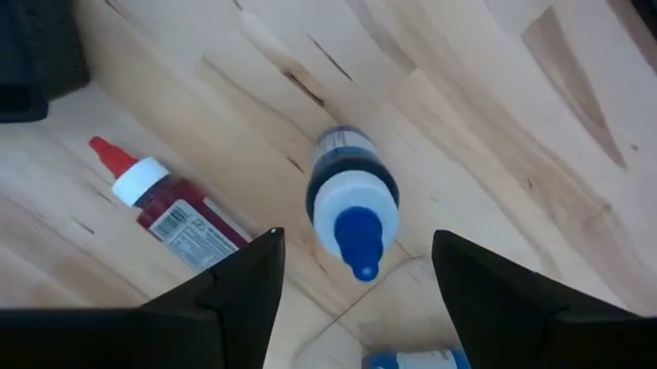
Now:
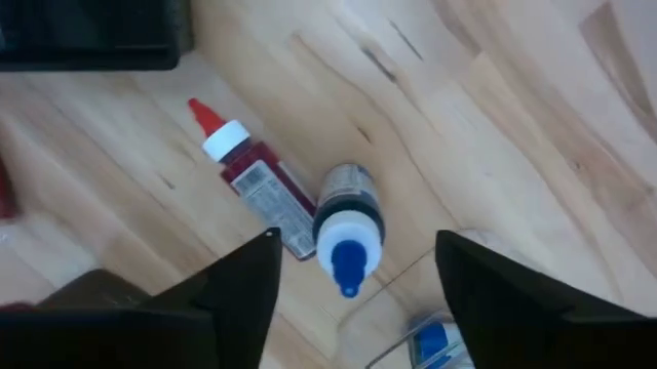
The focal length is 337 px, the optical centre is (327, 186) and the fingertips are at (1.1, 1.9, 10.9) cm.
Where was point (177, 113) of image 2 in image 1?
[84, 152]
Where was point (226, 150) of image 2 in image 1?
[140, 191]
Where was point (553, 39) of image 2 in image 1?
[495, 51]
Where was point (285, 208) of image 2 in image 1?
[215, 249]
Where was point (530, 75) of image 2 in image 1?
[472, 91]
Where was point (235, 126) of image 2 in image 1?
[150, 164]
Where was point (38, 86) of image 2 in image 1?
out of view
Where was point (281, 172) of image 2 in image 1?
[208, 210]
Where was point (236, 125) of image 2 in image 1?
[151, 163]
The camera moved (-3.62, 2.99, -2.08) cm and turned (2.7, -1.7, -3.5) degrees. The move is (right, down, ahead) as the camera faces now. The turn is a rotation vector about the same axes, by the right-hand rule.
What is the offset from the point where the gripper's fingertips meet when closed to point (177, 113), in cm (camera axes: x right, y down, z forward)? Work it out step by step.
Same point in image 1: (84, 152)
Lens distortion: small
Without the rotation = (84, 152) rotated by (-2.7, 1.7, 3.5) degrees = (102, 154)
Disparity in x = 102 - 177 = -75 px
Pixels from centre = 102 - 327 = -225 px
Depth = (focal length × move right - pixels from centre × move ahead) / disparity = (337 × (-3.62) - (-225) × (-2.08)) / (-75) = (-1219.94 - 468) / (-75) = -1687.94 / (-75) = 22.5 cm
Right of the camera = (x - centre x) × depth / focal length = (177 - 327) × 22.5 / 337 = -10.0 cm
Down from the camera = (y - centre y) × depth / focal length = (113 - 186) × 22.5 / 337 = -4.9 cm
From the fingertips = (right, down, depth) - fingertips = (-10.0, -4.9, 22.5) - (1.1, 1.9, 10.9) = (-11.1, -6.8, 11.6) cm
Between the fingers? no
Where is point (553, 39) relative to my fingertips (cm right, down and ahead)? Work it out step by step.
Same point in image 1: (495, 51)
Lens distortion: small
Without the rotation = (495, 51) rotated by (-2.7, 1.7, 3.5) degrees = (512, 78)
Disparity in x = 512 - 553 = -41 px
Pixels from centre = 512 - 327 = 185 px
Depth = (focal length × move right - pixels from centre × move ahead) / disparity = (337 × (-3.62) - 185 × (-2.08)) / (-41) = (-1219.94 - (-384.8)) / (-41) = -835.14 / (-41) = 20.4 cm
Right of the camera ≈ 13.9 cm
Down from the camera ≈ -9.0 cm
From the fingertips = (right, down, depth) - fingertips = (13.9, -9.0, 20.4) - (1.1, 1.9, 10.9) = (12.8, -10.9, 9.5) cm
Between the fingers? no
